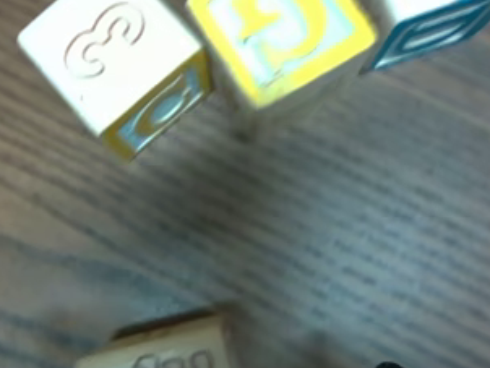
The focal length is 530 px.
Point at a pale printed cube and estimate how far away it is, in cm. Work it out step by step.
Location: (109, 44)
Edges: (68, 102), (173, 12)
Size in pixels = √((173 − 68)² + (102 − 12)²) = 138 px
True size ≈ 2.9 cm
Distance from the camera = focal length × true size ÷ size in pixels = 530 × 2.9 ÷ 138 = 11.1 cm
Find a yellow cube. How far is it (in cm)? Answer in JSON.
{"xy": [283, 21], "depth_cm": 10.7}
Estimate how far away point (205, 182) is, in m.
0.136
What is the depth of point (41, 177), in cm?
14.1
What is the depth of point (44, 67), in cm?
11.3
